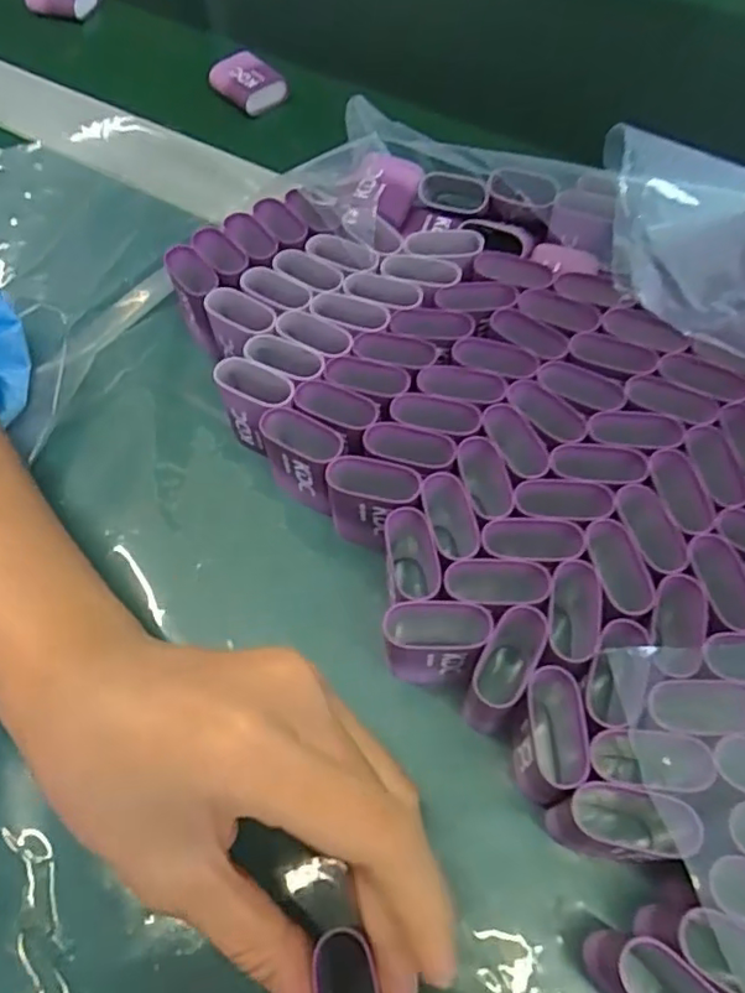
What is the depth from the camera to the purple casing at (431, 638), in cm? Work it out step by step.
Edge pixels: (382, 629), (492, 629)
Physical size parallel to the image plane ≈ 3.8 cm
Size in pixels = 492 - 382 = 110 px
Focal length ≈ 690 px
Depth = focal length * physical size / size in pixels = 690 * 3.8 / 110 = 23.8 cm
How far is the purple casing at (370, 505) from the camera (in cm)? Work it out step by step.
Edge pixels: (326, 483), (420, 483)
Physical size parallel to the image plane ≈ 3.6 cm
Size in pixels = 420 - 326 = 94 px
Depth = focal length * physical size / size in pixels = 690 * 3.6 / 94 = 26.4 cm
